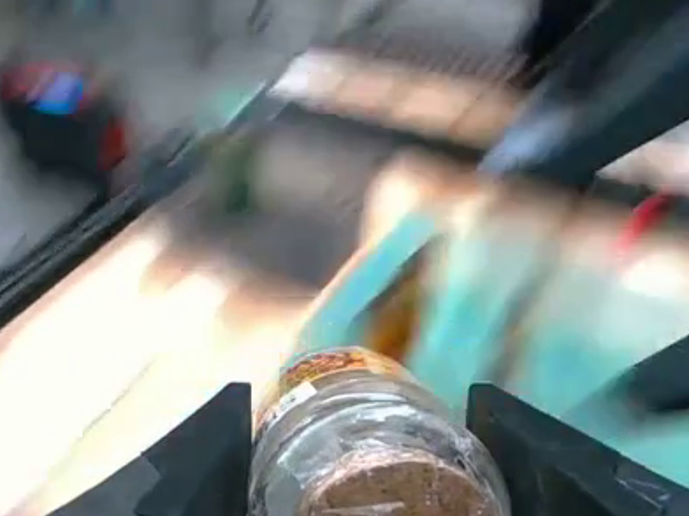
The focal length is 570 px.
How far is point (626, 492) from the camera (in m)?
0.07
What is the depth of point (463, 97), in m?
0.73
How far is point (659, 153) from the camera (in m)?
0.63
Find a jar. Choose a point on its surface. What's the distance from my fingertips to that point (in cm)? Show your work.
Where the fingertips would meet: pixel (365, 408), depth ~ 11.0 cm
Jar: pixel (380, 508), depth ~ 7.3 cm
Forward = object depth - fingertip depth = 7.3 - 11.0 = -3.7 cm
Right of the fingertips ~ -0.1 cm
Down from the fingertips ~ 0.6 cm
Straight-line distance = sqrt(forward**2 + right**2 + down**2) = sqrt((-3.7)**2 + (-0.1)**2 + 0.6**2) = 3.7 cm
